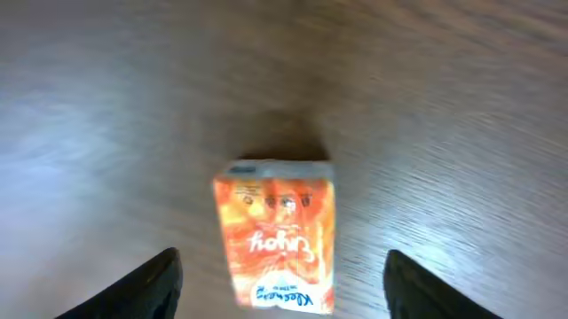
- What's the horizontal offset of the orange packet from the tool tip in this view?
- Left 2 millimetres
- How far must the jaws travel forward to reach the level of the orange packet?
(1) 25 millimetres
(2) 44 millimetres
- 1
